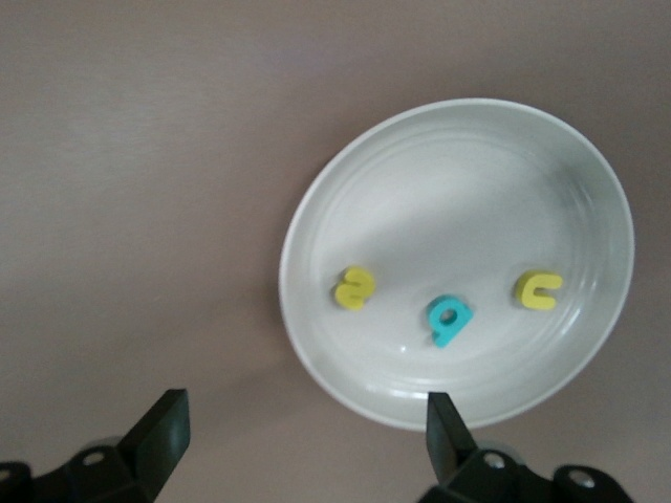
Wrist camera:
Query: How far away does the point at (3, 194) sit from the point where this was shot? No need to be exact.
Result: about 23 centimeters
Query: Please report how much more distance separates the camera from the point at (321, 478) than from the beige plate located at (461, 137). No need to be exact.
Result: about 9 centimeters
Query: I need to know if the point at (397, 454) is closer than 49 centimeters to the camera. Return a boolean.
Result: true
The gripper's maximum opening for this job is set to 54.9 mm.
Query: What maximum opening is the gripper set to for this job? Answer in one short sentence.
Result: The gripper's maximum opening is set to 54.9 mm.
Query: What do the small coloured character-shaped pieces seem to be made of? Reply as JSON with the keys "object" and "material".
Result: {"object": "small character-shaped pieces", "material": "plastic or foam"}
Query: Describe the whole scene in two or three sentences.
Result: A round, pale plate sits on a plain brownish surface, holding three small colourful pieces shaped like letters or numbers. Two are yellow and one is blue. The black fingers of a gripper reach in from the bottom edge of the photo.
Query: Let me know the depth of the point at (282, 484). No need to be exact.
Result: about 30 centimeters
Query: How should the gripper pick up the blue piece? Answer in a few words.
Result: Gently, by its outer edges.
